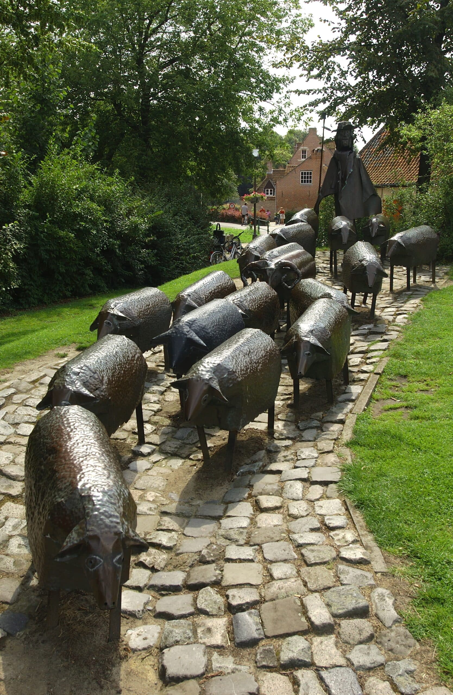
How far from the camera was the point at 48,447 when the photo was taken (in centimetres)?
434

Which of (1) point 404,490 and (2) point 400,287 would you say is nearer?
(1) point 404,490

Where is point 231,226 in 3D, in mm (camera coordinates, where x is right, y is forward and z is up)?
(476, 49062, 10876)

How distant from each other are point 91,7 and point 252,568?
972 inches

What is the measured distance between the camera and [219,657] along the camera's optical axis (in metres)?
3.74

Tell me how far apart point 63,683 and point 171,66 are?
2717 centimetres

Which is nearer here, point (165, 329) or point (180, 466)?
point (180, 466)

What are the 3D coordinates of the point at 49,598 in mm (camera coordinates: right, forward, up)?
(-1283, 3965, -1824)

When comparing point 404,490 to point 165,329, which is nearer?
point 404,490

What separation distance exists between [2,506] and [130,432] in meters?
2.06

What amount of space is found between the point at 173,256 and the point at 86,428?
1558cm

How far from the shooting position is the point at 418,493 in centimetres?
527

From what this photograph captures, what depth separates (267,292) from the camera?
364 inches

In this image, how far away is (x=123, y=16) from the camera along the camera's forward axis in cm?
2391

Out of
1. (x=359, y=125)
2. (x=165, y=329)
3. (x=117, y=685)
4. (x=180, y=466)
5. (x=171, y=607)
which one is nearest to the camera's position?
(x=117, y=685)

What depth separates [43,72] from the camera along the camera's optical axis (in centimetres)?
1702

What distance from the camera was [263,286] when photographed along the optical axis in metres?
9.35

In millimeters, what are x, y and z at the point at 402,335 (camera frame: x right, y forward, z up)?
(3328, 10328, 234)

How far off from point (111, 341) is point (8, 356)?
3.98 meters

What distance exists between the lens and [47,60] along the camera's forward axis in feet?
55.2

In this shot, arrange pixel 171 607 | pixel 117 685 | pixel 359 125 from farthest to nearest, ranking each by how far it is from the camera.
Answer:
1. pixel 359 125
2. pixel 171 607
3. pixel 117 685

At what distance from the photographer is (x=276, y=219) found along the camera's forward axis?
57781mm

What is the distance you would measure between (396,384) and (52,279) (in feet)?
35.0
